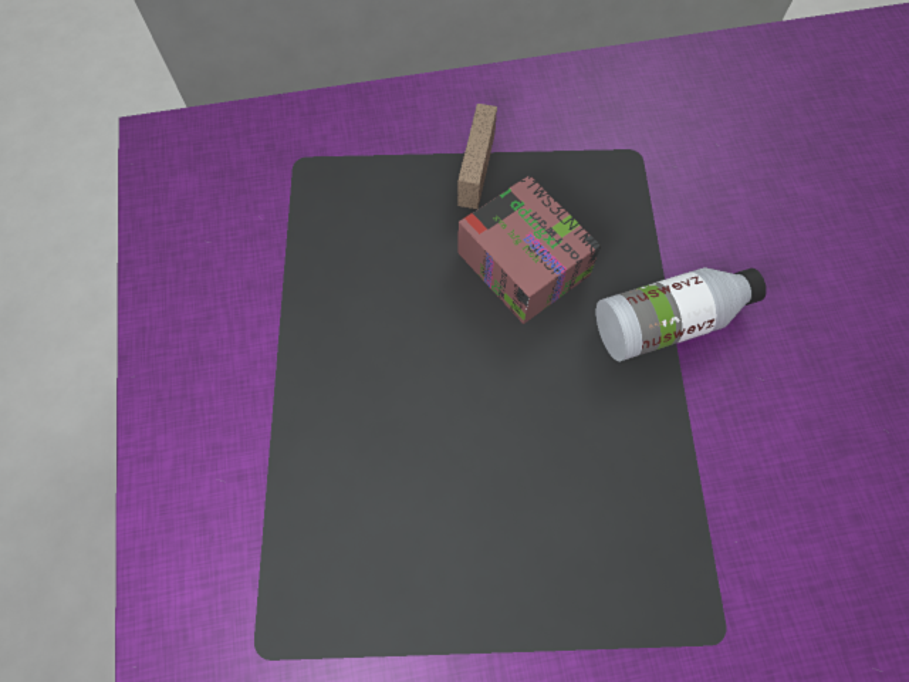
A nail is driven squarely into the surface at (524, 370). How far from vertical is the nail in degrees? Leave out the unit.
0
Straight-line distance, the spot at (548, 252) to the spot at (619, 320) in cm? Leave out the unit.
8
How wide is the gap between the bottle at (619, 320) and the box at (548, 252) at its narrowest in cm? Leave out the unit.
3
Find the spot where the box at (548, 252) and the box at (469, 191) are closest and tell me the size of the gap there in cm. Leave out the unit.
3
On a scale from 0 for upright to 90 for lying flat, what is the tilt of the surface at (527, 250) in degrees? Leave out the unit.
90
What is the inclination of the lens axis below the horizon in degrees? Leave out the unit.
66
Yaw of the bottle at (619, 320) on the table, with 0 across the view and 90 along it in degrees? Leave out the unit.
19
